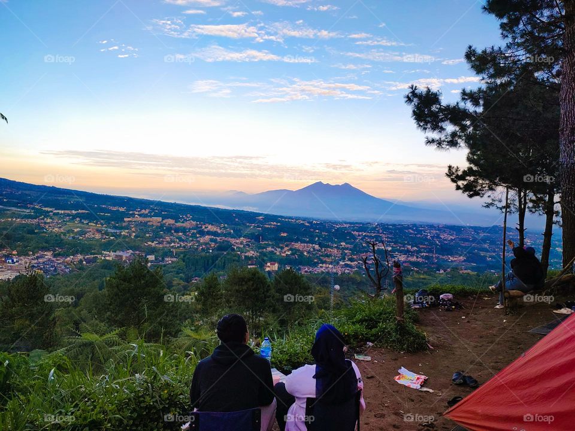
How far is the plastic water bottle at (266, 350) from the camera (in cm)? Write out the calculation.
Opposite edges: (266, 336), (265, 359)
Actual size ≈ 27.9 cm
Apparent size = √((266 − 265)² + (359 − 336)²) = 23 px
Focal length ≈ 340 px
Distance from the camera = focal length × actual size ÷ apparent size = 340 × 27.9 ÷ 23 = 412.4 cm
